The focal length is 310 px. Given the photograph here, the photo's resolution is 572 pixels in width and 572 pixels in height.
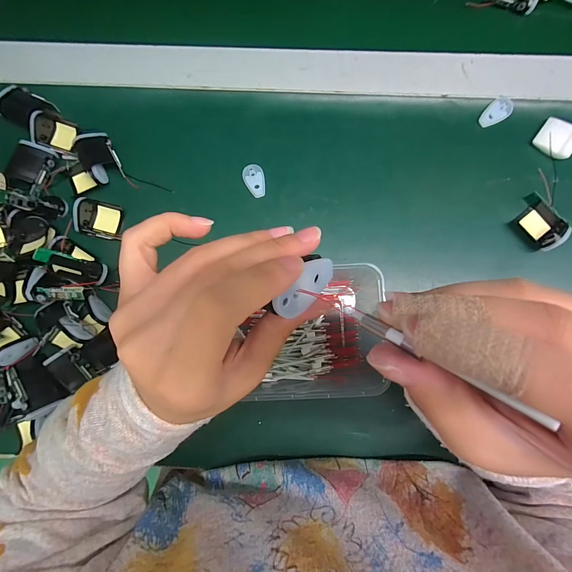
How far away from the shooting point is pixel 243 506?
0.240 meters

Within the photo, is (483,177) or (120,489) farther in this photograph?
(483,177)

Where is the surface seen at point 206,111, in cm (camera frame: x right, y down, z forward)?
(-8.8, -19.3, 34.4)

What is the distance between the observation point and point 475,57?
332mm

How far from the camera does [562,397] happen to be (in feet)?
0.233

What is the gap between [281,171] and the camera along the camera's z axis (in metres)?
0.334

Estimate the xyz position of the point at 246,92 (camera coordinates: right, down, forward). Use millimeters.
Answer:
(-44, -212, 341)

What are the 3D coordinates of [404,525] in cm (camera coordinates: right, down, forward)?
(8.0, 16.2, 21.0)

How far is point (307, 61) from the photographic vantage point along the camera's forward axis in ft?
1.106

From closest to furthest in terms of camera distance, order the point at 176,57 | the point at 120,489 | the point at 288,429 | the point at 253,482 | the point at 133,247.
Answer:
1. the point at 133,247
2. the point at 120,489
3. the point at 253,482
4. the point at 288,429
5. the point at 176,57

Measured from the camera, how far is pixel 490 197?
12.67 inches

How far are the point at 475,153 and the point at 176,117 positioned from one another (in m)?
0.326

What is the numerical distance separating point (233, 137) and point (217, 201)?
0.240 ft

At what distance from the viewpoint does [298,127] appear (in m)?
0.334

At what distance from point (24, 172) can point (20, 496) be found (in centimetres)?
29.3

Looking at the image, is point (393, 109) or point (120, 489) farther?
point (393, 109)

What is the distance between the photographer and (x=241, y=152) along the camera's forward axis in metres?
0.339

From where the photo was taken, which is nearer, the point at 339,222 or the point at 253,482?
the point at 253,482

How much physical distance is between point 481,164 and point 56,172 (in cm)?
45.2

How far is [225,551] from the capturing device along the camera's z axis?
0.681 feet

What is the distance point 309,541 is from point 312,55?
44.5 cm

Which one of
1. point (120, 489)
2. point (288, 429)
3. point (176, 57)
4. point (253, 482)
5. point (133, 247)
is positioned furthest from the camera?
point (176, 57)

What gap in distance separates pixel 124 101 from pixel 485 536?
0.510m
